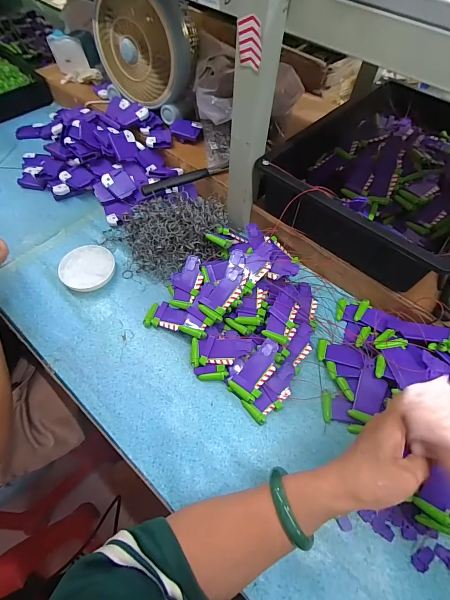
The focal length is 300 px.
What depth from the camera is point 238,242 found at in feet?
1.755

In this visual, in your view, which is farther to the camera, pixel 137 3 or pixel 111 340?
pixel 137 3

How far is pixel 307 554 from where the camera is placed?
1.131ft

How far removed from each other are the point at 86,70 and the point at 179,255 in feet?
1.977

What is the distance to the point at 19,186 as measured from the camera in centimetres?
63.4

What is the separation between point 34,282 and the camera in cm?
52.1

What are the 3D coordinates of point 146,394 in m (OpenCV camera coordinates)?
(-0.112, 0.135, 0.429)

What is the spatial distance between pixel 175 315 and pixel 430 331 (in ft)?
1.236

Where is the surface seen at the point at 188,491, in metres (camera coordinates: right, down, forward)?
(-0.045, 0.236, 0.370)

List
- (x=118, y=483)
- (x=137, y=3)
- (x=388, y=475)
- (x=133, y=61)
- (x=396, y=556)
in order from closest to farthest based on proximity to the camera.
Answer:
1. (x=388, y=475)
2. (x=396, y=556)
3. (x=137, y=3)
4. (x=133, y=61)
5. (x=118, y=483)

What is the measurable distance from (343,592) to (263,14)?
63.2 cm

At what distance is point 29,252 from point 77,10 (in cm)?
62.2

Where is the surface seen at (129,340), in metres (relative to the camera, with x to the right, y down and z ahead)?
(-0.150, 0.063, 0.472)

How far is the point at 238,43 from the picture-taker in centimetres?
35.7

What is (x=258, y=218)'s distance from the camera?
1.845 ft

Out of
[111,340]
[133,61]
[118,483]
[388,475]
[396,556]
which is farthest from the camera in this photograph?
[118,483]

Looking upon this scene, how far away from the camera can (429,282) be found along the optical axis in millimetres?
486

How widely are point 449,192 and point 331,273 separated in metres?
0.273

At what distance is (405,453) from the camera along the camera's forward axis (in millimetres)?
290

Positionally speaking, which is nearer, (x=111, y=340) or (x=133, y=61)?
(x=111, y=340)

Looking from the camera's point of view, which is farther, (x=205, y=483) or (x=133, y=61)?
(x=133, y=61)

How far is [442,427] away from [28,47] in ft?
4.722

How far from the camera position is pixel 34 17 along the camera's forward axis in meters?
1.045
